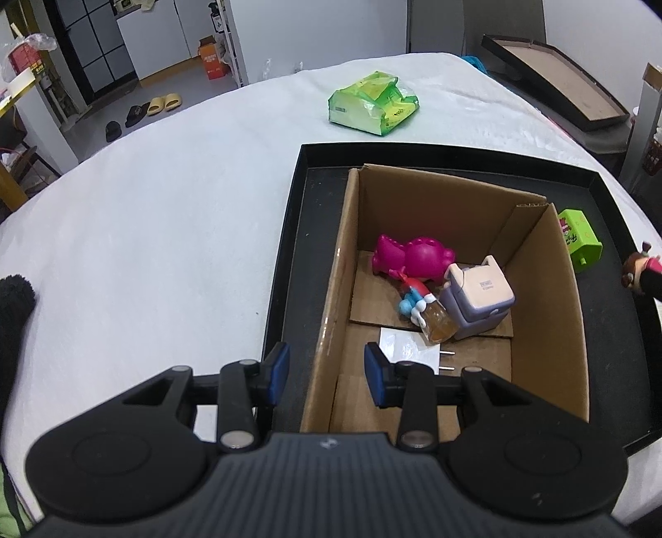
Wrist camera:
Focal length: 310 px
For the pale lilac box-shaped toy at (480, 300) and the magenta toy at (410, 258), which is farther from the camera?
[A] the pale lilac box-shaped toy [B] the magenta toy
[B]
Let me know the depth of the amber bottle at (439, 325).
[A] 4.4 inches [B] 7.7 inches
[B]
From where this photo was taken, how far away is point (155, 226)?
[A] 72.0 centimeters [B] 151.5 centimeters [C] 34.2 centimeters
[C]
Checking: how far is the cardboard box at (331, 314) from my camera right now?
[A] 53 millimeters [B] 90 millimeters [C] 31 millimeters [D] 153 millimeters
[D]
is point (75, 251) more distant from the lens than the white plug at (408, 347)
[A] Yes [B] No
[A]
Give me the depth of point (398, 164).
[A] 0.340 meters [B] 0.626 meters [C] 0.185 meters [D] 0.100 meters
[A]
